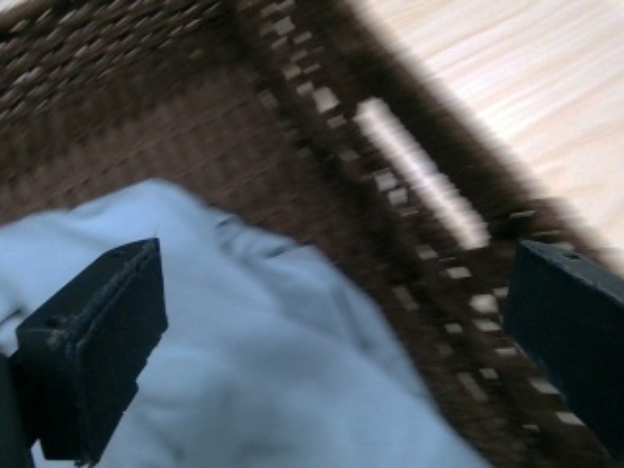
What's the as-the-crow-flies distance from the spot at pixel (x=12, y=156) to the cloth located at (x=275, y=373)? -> 0.209 m
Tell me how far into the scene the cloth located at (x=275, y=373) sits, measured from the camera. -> 0.204 m
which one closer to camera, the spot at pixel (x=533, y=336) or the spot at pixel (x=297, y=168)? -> the spot at pixel (x=533, y=336)
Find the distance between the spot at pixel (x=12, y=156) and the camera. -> 0.253 m
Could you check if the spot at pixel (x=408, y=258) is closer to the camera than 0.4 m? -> yes
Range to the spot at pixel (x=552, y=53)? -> 0.297 m
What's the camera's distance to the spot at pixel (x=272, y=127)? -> 0.266 m
